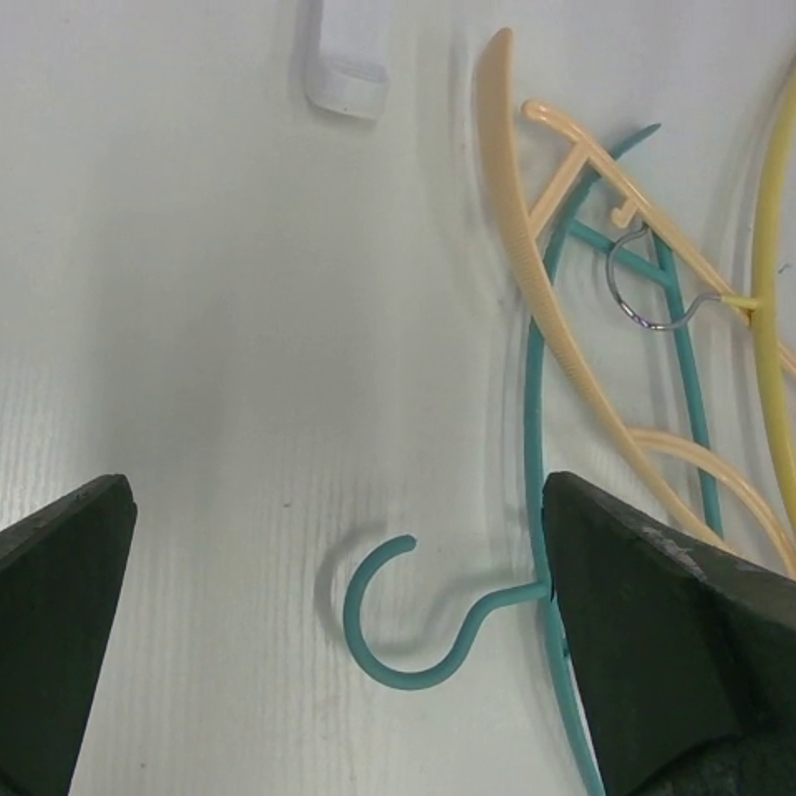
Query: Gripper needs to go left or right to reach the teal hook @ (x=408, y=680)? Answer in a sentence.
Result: Aligning the TCP with the teal hook @ (x=408, y=680) requires a shift to the right.
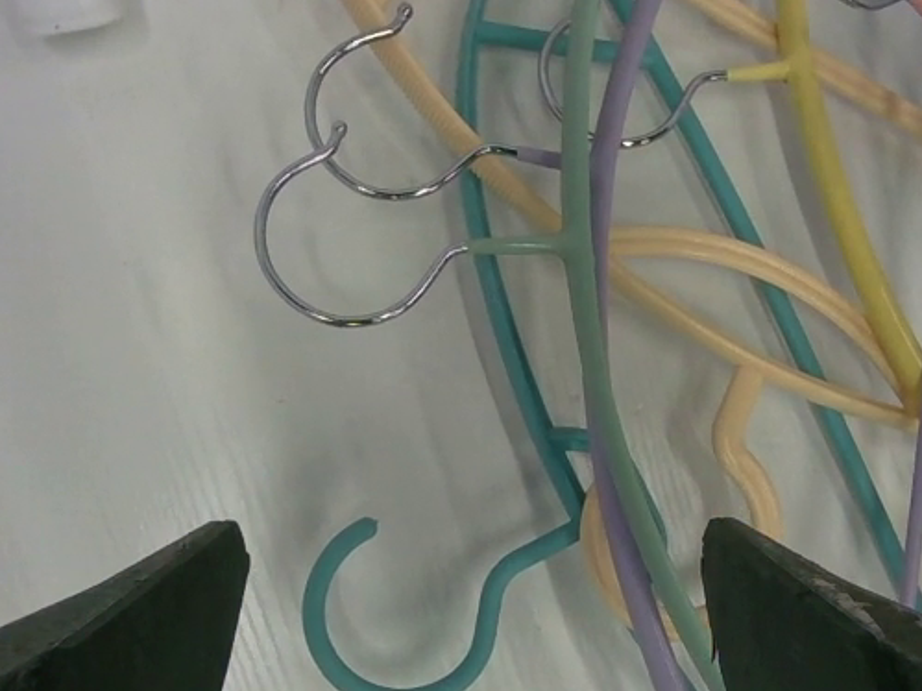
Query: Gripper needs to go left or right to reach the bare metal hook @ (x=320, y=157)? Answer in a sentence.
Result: Aligning the TCP with the bare metal hook @ (x=320, y=157) requires a shift to the left.
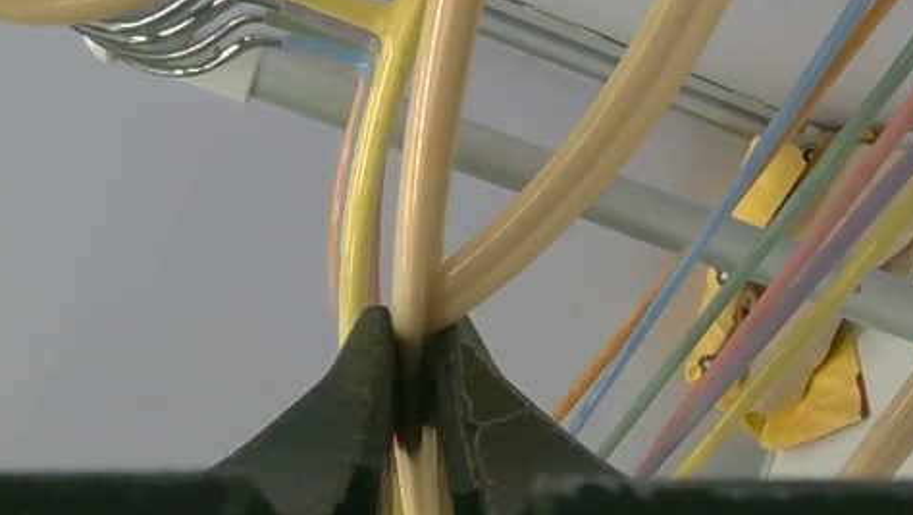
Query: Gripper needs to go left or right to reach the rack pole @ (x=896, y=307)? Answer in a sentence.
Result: Aligning the TCP with the rack pole @ (x=896, y=307) requires a shift to the right.
